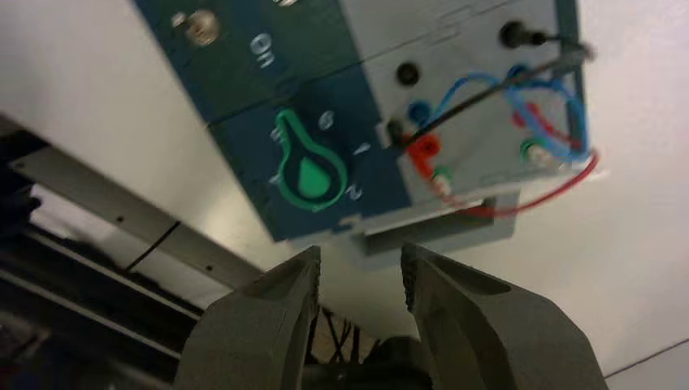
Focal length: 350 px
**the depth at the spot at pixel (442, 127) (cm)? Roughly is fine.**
21

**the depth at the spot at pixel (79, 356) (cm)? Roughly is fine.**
36

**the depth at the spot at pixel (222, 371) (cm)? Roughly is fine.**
7

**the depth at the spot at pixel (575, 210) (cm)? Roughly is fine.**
32

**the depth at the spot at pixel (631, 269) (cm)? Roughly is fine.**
34

